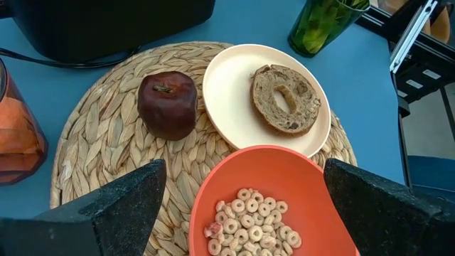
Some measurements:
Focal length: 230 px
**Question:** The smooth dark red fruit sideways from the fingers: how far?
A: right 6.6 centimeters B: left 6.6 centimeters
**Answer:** B

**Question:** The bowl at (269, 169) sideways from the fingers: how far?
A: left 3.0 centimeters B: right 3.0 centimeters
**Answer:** B

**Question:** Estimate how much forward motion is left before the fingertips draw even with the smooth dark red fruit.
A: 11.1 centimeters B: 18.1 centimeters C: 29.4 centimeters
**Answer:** A

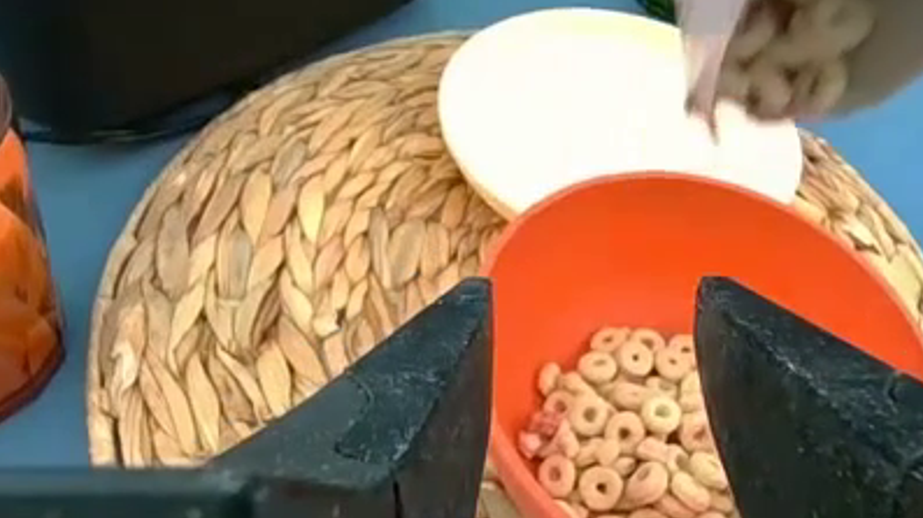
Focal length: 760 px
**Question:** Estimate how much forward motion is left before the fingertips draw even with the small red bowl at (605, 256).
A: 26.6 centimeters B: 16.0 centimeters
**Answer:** B

